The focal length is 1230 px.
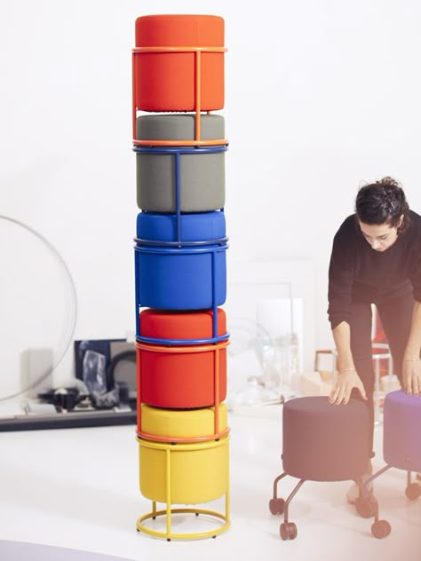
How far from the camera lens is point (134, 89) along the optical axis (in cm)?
416

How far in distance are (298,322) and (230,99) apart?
1.19 m

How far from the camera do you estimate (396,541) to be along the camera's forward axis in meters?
4.17

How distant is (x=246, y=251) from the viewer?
20.7ft

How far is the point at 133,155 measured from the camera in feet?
20.1

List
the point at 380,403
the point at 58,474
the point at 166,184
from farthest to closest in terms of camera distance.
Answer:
the point at 380,403 → the point at 58,474 → the point at 166,184

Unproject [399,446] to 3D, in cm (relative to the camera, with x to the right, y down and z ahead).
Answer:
(67, 59, 438)

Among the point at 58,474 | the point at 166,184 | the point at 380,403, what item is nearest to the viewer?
the point at 166,184

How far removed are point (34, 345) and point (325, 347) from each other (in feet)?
4.95

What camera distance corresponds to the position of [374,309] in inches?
251

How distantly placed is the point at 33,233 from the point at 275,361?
137 cm

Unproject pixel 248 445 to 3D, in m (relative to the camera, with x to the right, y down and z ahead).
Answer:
(0.17, 0.73, 5.48)

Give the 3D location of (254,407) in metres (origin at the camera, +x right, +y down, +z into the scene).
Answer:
(0.21, 0.62, 5.97)

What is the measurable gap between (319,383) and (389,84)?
1.58 metres

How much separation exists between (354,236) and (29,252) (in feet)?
7.24

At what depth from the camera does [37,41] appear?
6016 mm

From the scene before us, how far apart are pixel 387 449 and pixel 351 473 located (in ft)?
0.61

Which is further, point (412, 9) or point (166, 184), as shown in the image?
point (412, 9)

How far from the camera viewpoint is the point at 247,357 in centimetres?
622

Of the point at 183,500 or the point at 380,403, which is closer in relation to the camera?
the point at 183,500

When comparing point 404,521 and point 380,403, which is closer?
point 404,521

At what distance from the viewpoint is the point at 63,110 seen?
607 cm

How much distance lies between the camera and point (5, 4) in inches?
235
